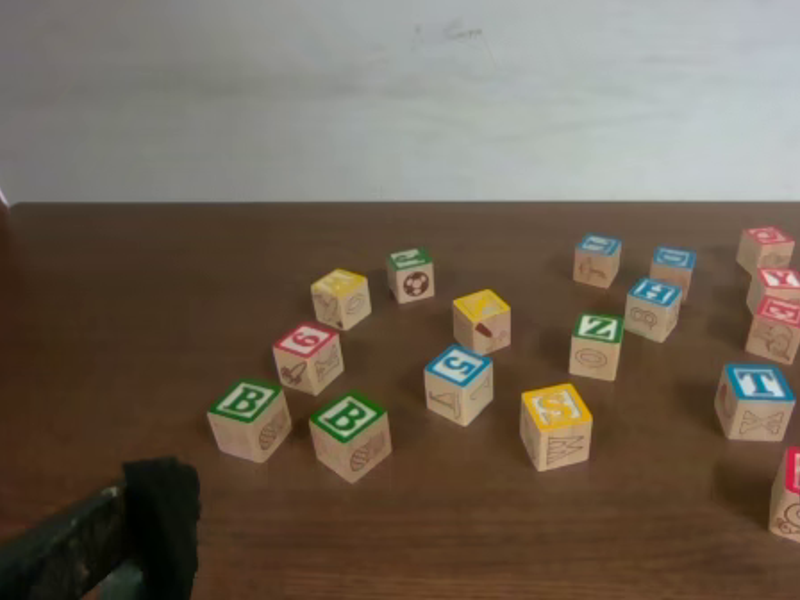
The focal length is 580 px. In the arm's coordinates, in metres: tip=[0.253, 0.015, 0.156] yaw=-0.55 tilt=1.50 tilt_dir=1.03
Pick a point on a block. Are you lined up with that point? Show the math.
Block: at (556, 424)
Going straight down, the gripper lands: below the image
Gap right in the image ≈ 0.035 m
Gap up in the image ≈ 0.157 m
Image right, in the arm's axes = (cos(yaw), sin(yaw)) = (cos(-0.55), sin(-0.55)) = (0.853, -0.523)
Image up, in the arm's axes = (-sin(yaw), cos(yaw)) = (0.523, 0.853)
Move = gap right × image right + gap up × image up = 0.035 × (0.853, -0.523) + 0.157 × (0.523, 0.853) = (0.112, 0.116) m
Goal = tip + move = (0.253, 0.015) + (0.112, 0.116) = (0.365, 0.131) m
Distance to move = √(0.112² + 0.116²) = 0.161 m
Lined up (within 0.02 m)? 0.161 ≥ 0.02, so no
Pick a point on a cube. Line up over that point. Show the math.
Cube: at (349, 424)
Going straight down, the gripper lands: below the image
Gap right in the image ≈ -0.072 m
Gap up in the image ≈ 0.158 m
Image right, in the arm's axes = (cos(yaw), sin(yaw)) = (cos(-0.55), sin(-0.55)) = (0.853, -0.523)
Image up, in the arm's axes = (-sin(yaw), cos(yaw)) = (0.523, 0.853)
Move = gap right × image right + gap up × image up = -0.072 × (0.853, -0.523) + 0.158 × (0.523, 0.853) = (0.021, 0.172) m
Goal = tip + move = (0.253, 0.015) + (0.021, 0.172) = (0.274, 0.187) m
Distance to move = √(0.021² + 0.172²) = 0.173 m
Lined up before moving (within 0.02 m)? 0.173 ≥ 0.02, so no
